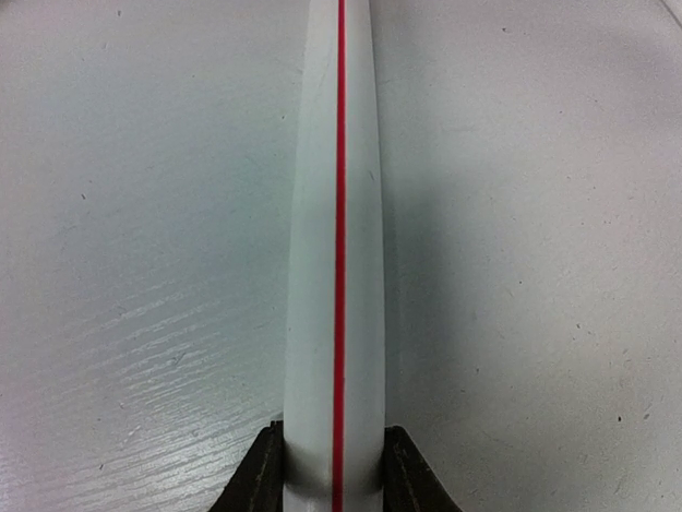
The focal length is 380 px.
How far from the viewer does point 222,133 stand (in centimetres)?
12.5

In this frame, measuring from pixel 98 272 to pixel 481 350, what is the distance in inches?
4.92

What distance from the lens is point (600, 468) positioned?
3.91 inches

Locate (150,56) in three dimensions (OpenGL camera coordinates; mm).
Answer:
(-84, 89, -136)

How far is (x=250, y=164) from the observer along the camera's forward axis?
122mm

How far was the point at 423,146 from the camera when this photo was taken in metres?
0.131

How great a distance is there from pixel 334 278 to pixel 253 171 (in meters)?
0.047

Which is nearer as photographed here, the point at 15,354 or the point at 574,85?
the point at 15,354

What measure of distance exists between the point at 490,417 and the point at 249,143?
0.120 metres

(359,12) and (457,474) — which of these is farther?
(359,12)

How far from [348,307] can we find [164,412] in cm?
6.2

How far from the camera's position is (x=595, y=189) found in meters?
0.135

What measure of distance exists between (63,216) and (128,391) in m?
0.067

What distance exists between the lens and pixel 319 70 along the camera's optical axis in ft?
0.436

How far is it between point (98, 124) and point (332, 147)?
0.095 meters

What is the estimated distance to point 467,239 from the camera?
0.121 meters

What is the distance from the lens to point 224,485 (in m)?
0.090

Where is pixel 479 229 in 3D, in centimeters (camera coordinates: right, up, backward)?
(4.7, 0.9, -12.2)

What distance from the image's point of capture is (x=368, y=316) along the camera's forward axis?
10.3 centimetres

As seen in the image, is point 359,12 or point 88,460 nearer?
point 88,460

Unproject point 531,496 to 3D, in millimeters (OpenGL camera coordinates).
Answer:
(63, -78, -95)
